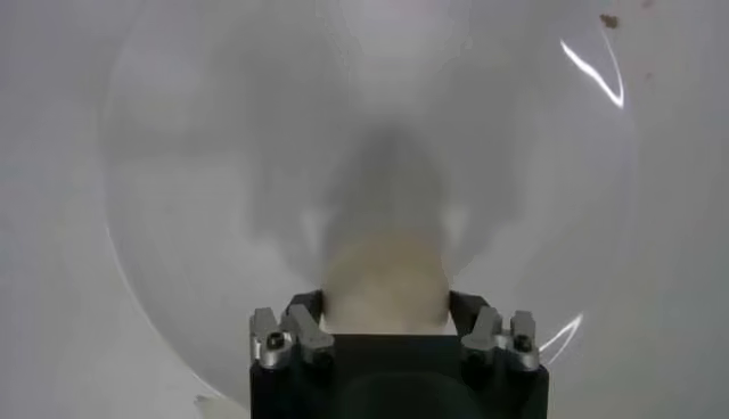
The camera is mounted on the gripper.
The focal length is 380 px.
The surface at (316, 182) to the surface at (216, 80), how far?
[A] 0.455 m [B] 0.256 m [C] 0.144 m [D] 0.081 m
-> [D] 0.081 m
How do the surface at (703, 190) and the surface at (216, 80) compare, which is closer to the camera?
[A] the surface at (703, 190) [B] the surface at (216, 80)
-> [B] the surface at (216, 80)
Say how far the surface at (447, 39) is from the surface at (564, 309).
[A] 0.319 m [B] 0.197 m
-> [B] 0.197 m
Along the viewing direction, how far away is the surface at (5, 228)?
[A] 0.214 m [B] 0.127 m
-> [A] 0.214 m
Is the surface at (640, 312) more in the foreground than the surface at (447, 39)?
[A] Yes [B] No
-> [B] No
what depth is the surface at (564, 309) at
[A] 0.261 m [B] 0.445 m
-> [A] 0.261 m
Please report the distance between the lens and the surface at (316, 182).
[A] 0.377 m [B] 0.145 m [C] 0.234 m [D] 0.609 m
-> [C] 0.234 m
